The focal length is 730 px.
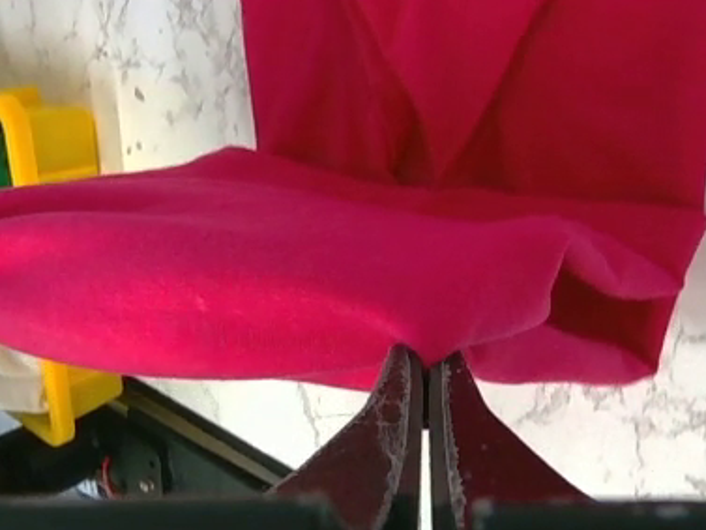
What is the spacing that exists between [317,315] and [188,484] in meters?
0.440

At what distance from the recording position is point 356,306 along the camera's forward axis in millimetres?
155

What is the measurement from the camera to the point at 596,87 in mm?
267

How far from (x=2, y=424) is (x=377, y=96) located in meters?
0.426

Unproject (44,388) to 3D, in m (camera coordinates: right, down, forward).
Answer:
(-0.212, 0.085, 0.532)

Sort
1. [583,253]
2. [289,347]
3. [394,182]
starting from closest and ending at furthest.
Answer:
[289,347]
[583,253]
[394,182]

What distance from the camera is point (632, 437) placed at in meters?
0.305

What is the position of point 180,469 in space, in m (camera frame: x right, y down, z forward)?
(-0.126, 0.152, 0.563)

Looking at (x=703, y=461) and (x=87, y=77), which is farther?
(x=87, y=77)

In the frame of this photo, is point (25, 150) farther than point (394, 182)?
Yes

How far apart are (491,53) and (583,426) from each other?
0.168 meters

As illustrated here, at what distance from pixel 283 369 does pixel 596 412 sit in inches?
7.40

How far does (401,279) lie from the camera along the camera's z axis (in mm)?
157

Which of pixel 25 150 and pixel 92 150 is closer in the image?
pixel 25 150

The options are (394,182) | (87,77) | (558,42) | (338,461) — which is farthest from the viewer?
(87,77)

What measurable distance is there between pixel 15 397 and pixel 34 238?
0.335 m

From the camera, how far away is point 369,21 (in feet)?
1.045

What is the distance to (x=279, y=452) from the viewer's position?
479 mm

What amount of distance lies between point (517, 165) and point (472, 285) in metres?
0.152

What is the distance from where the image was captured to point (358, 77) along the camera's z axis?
34.0cm

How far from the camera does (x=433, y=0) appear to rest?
0.971 ft

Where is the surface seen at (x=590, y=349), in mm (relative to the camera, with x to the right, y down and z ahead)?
(82, 29, 244)

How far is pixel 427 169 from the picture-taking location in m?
0.322
